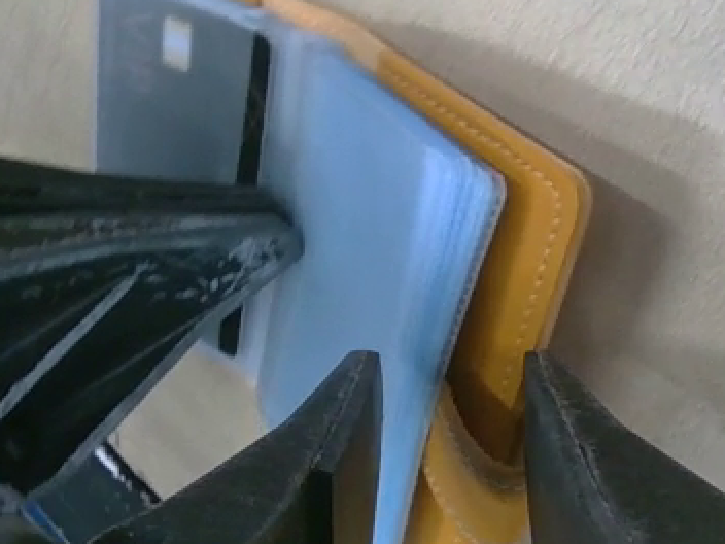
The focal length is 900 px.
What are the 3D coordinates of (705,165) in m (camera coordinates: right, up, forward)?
(0.056, 0.017, 0.141)

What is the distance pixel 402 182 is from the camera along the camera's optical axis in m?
0.16

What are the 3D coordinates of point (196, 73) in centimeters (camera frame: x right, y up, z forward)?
(-3.6, 4.5, 20.6)

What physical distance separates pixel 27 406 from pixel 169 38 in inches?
3.38

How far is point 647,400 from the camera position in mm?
160

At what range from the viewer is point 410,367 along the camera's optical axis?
0.16 meters

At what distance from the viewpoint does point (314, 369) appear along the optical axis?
0.649 feet

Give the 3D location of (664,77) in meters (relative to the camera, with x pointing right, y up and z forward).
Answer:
(0.049, 0.032, 0.142)

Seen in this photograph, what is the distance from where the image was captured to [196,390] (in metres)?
0.27

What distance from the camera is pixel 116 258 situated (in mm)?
180

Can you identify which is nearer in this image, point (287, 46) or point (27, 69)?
point (287, 46)

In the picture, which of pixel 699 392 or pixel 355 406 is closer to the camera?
pixel 355 406

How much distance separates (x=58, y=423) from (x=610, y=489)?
14.3 centimetres

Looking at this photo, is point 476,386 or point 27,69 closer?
point 476,386

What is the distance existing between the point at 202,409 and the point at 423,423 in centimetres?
11.7

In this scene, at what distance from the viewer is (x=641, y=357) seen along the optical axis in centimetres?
15.8

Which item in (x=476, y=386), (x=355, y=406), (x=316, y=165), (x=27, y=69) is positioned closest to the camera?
(x=355, y=406)

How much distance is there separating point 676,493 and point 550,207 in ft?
0.23

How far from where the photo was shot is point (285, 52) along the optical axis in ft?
0.61

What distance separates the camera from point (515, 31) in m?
0.16

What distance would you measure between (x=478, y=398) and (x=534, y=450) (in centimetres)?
4.4

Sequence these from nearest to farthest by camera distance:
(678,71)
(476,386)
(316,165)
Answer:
(678,71) → (476,386) → (316,165)

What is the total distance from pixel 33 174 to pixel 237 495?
0.12m
